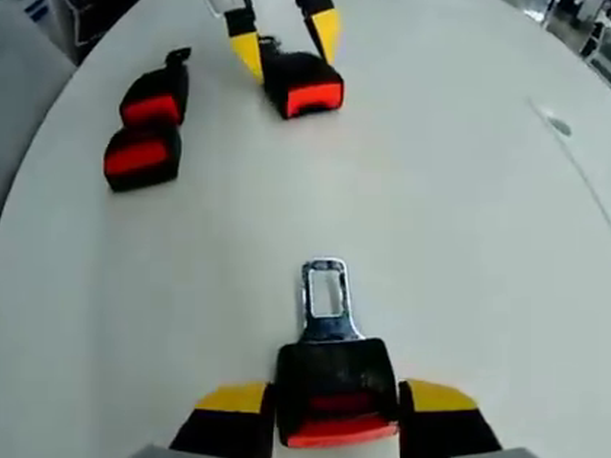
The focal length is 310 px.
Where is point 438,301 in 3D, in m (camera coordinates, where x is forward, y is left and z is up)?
(0.154, -0.073, -0.039)

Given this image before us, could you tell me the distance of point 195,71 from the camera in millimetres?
266

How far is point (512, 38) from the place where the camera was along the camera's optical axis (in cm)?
44.1

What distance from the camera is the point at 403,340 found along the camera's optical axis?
14.3 centimetres

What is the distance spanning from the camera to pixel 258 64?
21.3 centimetres

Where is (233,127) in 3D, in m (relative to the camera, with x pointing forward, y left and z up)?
(0.219, 0.055, 0.077)

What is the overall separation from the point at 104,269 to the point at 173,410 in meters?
0.093

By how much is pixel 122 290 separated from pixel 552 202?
12.72 inches

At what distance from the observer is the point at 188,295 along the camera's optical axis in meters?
0.152

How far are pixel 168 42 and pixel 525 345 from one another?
469 mm

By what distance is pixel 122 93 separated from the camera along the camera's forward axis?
0.252 m

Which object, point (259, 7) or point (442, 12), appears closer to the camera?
point (259, 7)

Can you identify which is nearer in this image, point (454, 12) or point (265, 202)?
point (265, 202)

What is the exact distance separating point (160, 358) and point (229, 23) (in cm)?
22.6

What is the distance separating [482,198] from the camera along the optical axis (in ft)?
0.640

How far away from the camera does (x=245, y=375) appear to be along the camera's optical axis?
0.434ft

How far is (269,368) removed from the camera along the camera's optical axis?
0.442ft

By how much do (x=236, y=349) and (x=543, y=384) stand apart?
0.181m

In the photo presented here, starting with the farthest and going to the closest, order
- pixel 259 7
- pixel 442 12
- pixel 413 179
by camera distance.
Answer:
1. pixel 442 12
2. pixel 259 7
3. pixel 413 179

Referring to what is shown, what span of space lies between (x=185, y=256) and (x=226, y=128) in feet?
0.349

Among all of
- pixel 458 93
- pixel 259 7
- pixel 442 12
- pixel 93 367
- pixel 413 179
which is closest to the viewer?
pixel 93 367

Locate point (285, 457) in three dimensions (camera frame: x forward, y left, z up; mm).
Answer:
(112, 11, -104)

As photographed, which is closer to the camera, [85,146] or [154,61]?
[85,146]
